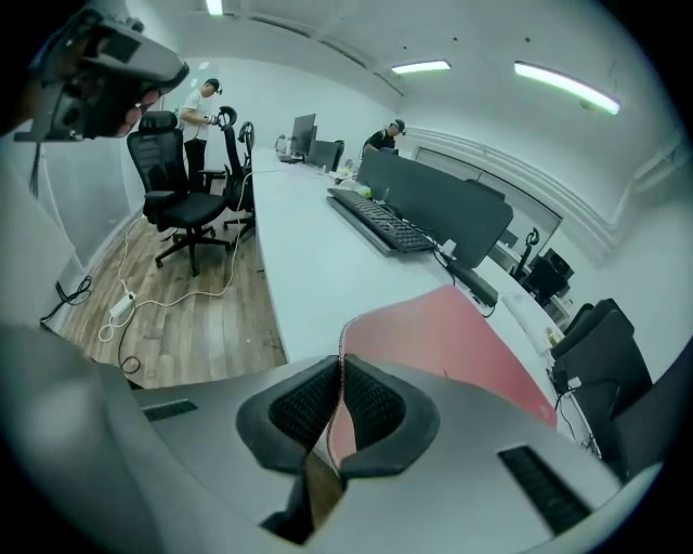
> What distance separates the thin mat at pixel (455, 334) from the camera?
24.1 cm
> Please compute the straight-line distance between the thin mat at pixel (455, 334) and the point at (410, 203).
56.6 cm
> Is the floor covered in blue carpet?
No, the floor has a brown wood-plank look.
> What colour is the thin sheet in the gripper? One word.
Pink
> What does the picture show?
A wide-angle view of a bright office with a long white desk, keyboards, monitors, black office chairs and two people in the background, with a gripper in the foreground.
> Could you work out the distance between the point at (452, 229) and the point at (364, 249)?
36.7 cm
